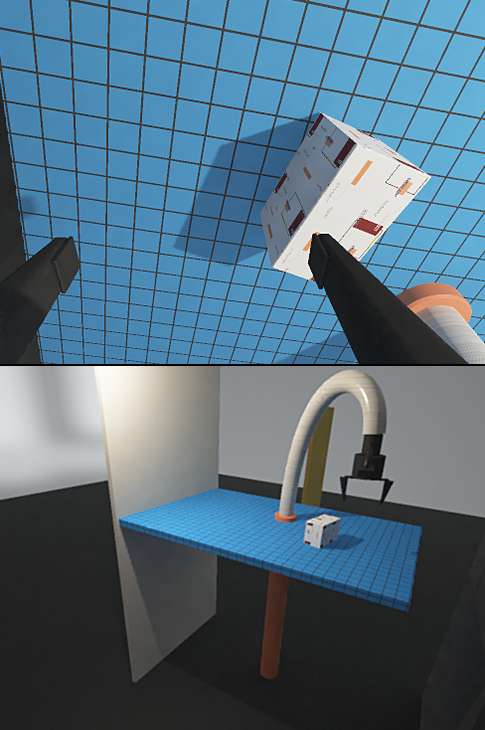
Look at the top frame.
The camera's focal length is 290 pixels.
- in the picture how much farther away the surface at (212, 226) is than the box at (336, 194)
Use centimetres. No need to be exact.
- 11 cm
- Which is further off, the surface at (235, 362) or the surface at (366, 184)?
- the surface at (235, 362)
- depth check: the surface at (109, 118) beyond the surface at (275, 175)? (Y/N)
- N
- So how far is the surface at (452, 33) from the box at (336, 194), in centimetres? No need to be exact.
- 17 cm
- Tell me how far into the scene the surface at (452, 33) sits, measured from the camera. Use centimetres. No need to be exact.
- 25 cm
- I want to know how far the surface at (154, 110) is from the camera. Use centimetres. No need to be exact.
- 26 cm
